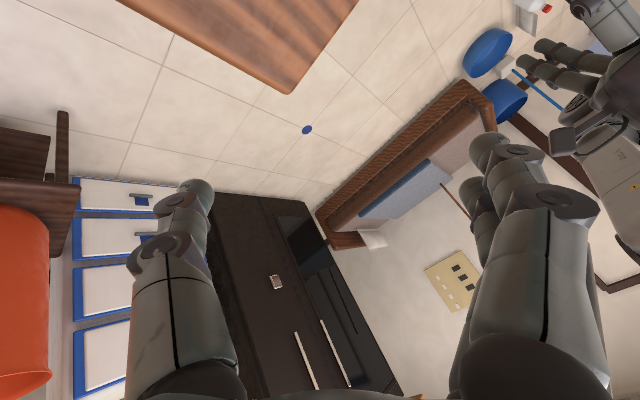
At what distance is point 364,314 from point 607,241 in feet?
9.712

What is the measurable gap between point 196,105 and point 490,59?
241.1 cm

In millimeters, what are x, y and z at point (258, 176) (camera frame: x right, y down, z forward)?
(-529, -202, 2096)

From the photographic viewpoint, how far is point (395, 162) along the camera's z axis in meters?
2.529

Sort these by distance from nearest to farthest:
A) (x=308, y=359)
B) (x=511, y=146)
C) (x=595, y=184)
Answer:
1. (x=511, y=146)
2. (x=595, y=184)
3. (x=308, y=359)

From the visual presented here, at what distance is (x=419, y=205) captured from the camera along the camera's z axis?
11.489ft

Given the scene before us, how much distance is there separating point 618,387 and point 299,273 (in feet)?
10.411

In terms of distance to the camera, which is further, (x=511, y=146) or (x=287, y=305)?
(x=287, y=305)

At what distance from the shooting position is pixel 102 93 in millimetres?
1105

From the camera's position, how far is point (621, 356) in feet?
7.441

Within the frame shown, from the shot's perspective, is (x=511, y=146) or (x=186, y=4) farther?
(x=186, y=4)

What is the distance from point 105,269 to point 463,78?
9.831ft

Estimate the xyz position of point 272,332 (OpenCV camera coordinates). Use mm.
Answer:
(-295, 824, 1515)

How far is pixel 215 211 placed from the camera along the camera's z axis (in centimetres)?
181.0

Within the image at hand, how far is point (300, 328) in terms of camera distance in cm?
166.8

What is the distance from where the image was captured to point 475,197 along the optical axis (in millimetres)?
113

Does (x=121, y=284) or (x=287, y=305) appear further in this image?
(x=287, y=305)

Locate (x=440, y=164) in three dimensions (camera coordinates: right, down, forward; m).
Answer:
(1.318, -0.388, 2.665)

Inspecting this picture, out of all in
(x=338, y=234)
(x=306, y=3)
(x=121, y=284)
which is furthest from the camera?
(x=338, y=234)

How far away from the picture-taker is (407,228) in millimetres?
3584

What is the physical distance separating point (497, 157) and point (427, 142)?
2494 millimetres

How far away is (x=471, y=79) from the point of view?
7.736 ft

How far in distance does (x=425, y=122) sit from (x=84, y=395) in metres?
2.762
